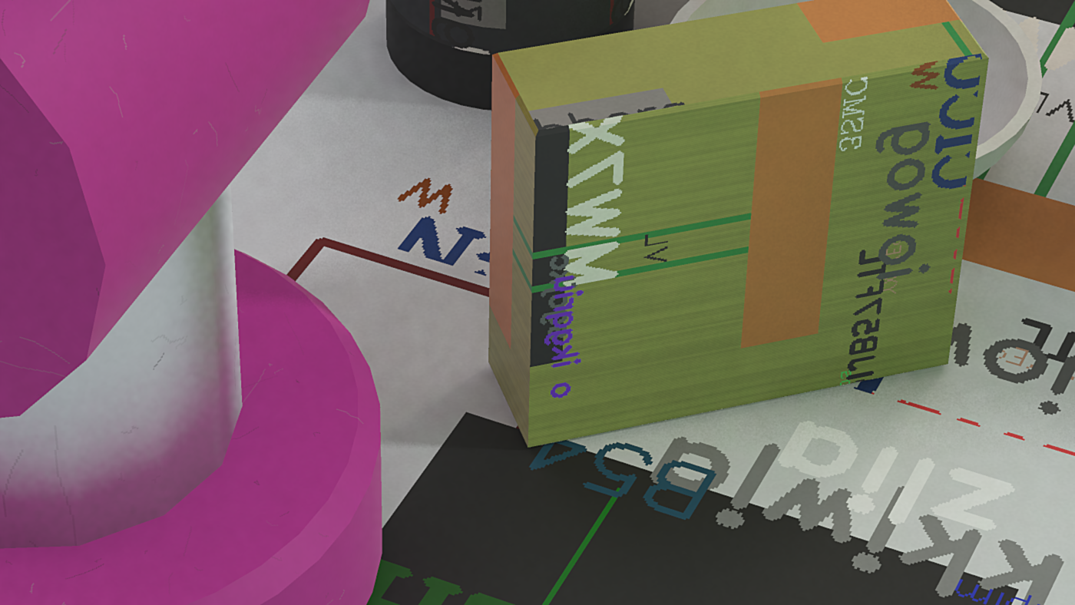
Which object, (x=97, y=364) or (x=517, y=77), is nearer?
(x=97, y=364)

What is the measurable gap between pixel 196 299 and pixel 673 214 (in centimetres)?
10.2

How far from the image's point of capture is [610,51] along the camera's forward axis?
592 mm

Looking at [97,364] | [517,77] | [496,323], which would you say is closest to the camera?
[97,364]

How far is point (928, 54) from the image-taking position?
594 millimetres

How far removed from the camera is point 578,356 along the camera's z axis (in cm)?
61.0

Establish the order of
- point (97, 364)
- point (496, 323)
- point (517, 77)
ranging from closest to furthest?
1. point (97, 364)
2. point (517, 77)
3. point (496, 323)

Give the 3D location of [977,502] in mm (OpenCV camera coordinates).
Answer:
(84, 38, 612)

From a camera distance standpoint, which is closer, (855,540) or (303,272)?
(855,540)

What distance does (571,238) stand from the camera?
0.591m

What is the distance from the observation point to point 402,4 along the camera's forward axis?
703mm

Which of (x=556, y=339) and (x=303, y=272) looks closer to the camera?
(x=556, y=339)

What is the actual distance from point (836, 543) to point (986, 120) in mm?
129

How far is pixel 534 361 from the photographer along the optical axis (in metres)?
0.607

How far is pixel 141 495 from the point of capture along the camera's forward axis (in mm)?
549

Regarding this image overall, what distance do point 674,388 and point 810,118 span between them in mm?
65

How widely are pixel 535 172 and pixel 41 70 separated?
13.8cm

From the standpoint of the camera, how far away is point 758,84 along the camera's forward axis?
58.5 centimetres

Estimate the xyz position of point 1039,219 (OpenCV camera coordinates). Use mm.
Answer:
(106, -17, 680)

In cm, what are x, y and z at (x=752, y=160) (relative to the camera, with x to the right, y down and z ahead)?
(4.0, -2.6, 59.2)

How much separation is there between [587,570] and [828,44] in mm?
107

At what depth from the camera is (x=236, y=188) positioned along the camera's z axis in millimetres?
683

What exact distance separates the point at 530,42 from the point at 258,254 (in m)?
0.078
